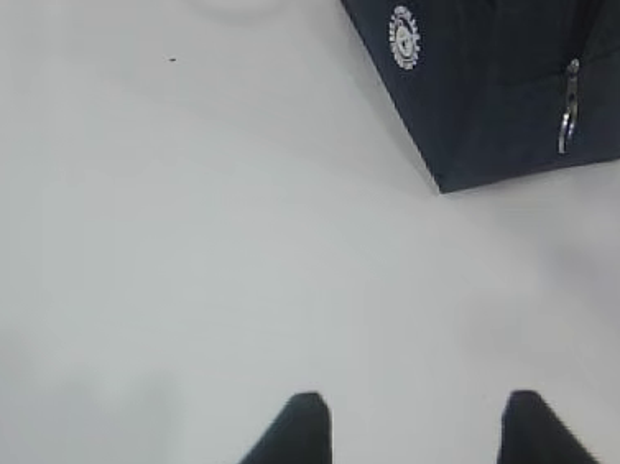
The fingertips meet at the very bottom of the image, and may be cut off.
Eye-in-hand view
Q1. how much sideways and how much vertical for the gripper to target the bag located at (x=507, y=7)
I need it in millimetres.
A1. 46 mm right and 37 mm up to line up with the bag located at (x=507, y=7).

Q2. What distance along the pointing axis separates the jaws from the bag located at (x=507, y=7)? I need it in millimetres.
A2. 288 mm from the fingertips.

